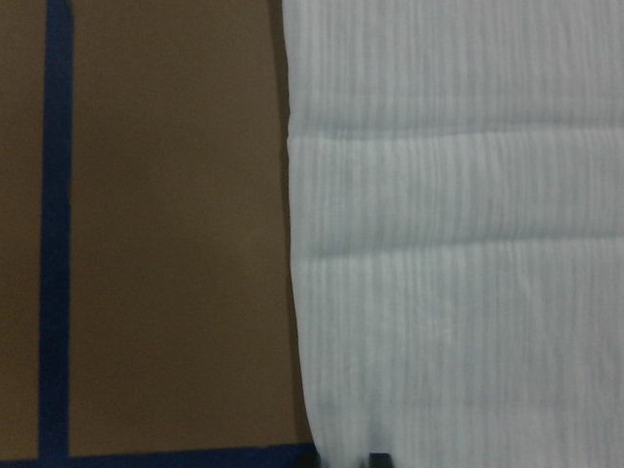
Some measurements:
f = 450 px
**Question:** The surface at (263,404) is how far from the camera? [cm] Roughly is fine.
**Answer:** 16 centimetres.

**Question:** Depth of the surface at (312,63) from the viewer? [cm] Roughly is fine.
**Answer:** 17 centimetres.

**Question:** What's the length of the vector from the surface at (555,454) to the surface at (221,388)? [cm] Roughly is fine.
**Answer:** 12 centimetres.

**Question:** The surface at (312,63) to the surface at (263,404), how far? [cm] Roughly is fine.
**Answer:** 12 centimetres.

**Question:** Tell me the distance from the viewpoint to the surface at (221,388). [cm] Roughly is fine.
**Answer:** 16 centimetres.

